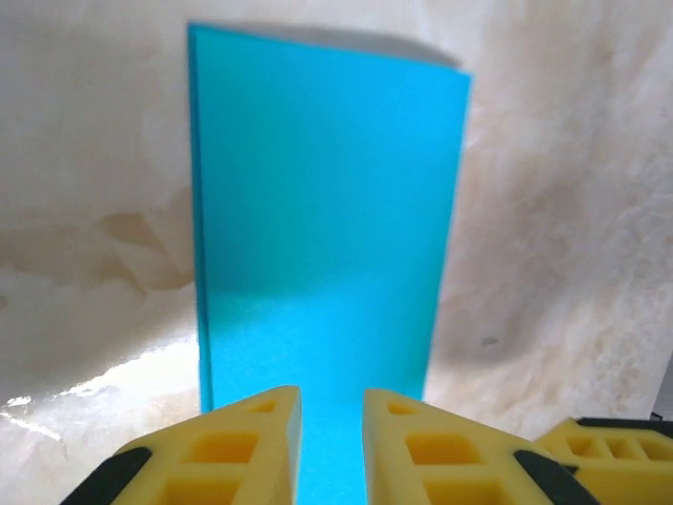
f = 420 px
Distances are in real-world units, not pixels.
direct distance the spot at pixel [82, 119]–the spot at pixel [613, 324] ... 0.377 metres
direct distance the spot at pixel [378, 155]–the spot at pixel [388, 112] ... 0.014 metres
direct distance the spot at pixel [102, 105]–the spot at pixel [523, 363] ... 0.244 metres
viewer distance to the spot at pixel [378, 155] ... 0.131 metres
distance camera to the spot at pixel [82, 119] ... 0.082 metres
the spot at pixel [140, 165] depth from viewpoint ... 0.091 metres
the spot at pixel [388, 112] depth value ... 0.129 metres
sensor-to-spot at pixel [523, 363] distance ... 0.241 metres
